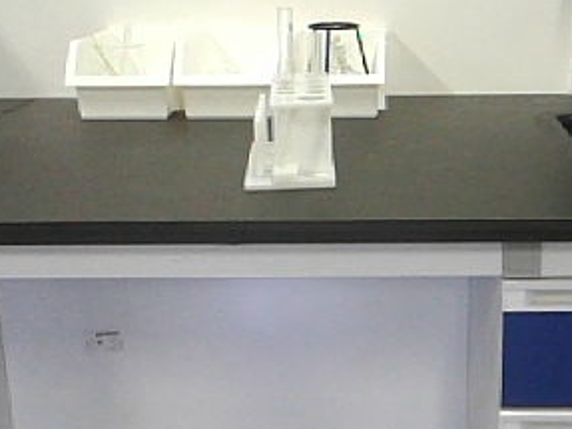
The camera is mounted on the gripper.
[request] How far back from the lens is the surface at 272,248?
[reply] 97.2 cm
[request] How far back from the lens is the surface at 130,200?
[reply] 104.2 cm
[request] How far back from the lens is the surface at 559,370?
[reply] 98.9 cm
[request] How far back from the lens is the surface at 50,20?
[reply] 170.5 cm
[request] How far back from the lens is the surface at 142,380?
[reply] 141.3 cm
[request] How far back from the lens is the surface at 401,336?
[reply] 135.1 cm
